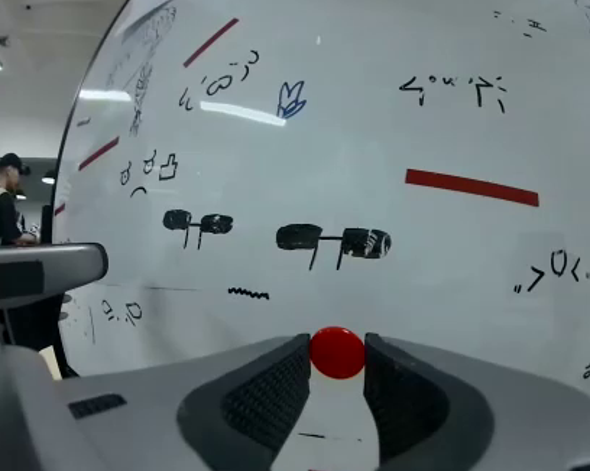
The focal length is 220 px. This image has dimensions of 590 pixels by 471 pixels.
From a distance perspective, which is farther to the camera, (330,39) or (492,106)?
(330,39)

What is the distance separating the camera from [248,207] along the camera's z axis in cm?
16.9

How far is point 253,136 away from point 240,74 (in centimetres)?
7.4

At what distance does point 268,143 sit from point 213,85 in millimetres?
99

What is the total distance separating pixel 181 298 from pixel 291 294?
107 millimetres

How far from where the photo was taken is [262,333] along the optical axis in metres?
0.163

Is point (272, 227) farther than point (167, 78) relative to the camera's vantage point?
No

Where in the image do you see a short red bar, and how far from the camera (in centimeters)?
(472, 187), 11.4 centimeters

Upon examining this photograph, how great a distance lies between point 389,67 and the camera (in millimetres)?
134

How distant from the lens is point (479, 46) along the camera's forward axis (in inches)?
4.18

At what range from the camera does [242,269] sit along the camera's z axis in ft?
0.556

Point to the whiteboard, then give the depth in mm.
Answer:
(488, 71), 105 mm

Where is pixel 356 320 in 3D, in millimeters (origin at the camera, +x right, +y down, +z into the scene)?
(40, 59, 140)

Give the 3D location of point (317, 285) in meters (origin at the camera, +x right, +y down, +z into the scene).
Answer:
(0.015, 0.035, 0.150)

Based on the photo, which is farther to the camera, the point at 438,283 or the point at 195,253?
the point at 195,253

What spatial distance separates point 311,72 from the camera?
155mm

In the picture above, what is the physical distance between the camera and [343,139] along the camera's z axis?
14.6 centimetres

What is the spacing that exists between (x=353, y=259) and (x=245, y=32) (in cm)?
25.3

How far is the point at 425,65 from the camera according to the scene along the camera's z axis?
124 mm
